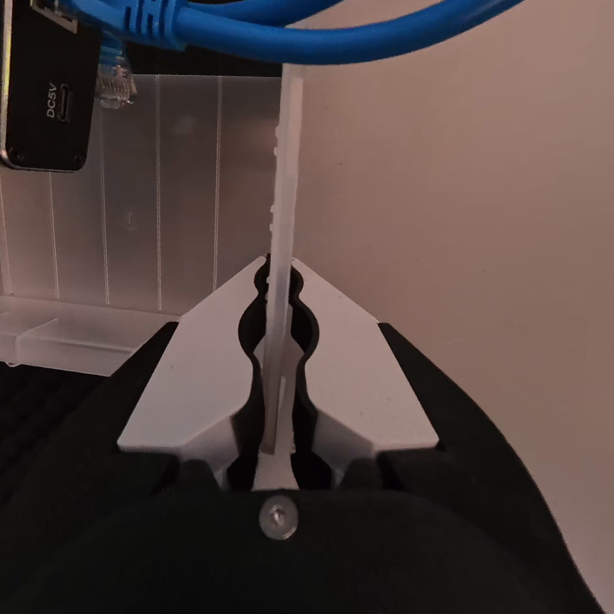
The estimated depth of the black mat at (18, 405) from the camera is 20.1 centimetres.
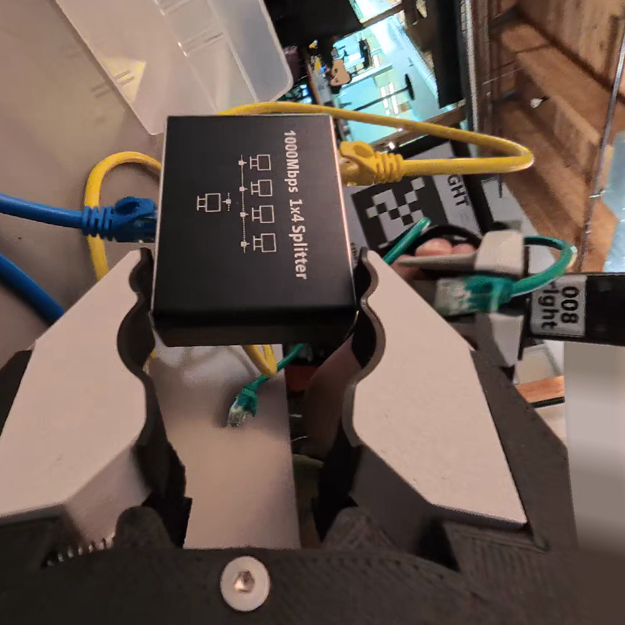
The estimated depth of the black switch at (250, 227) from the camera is 12.7 centimetres.
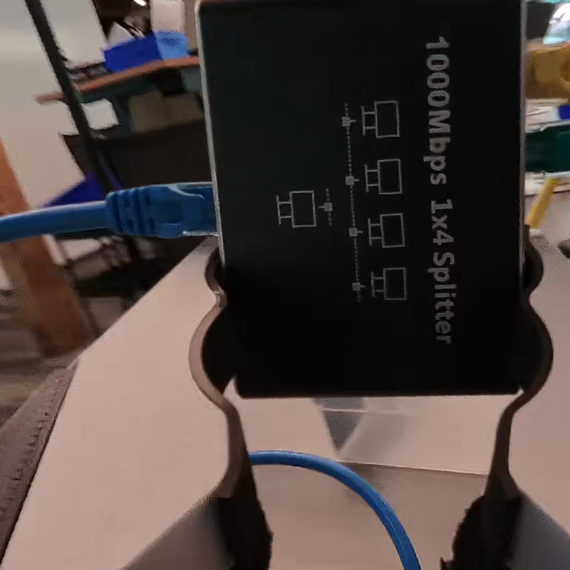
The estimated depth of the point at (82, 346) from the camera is 330.6 centimetres.
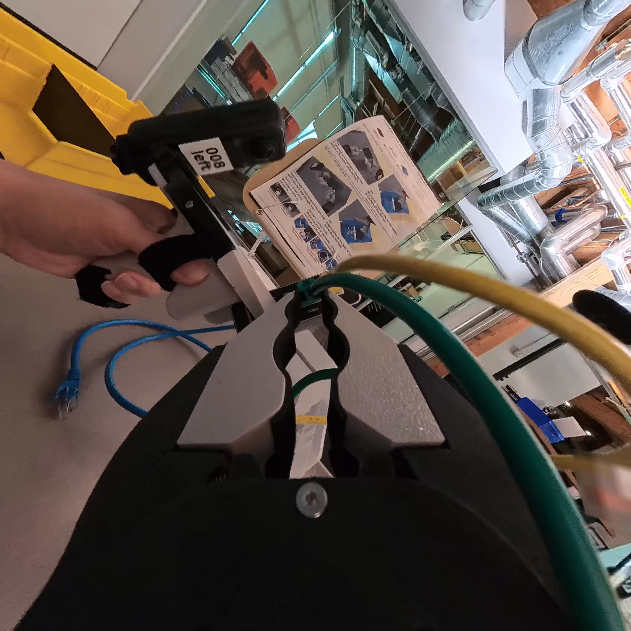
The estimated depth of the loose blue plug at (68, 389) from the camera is 22.0 centimetres.
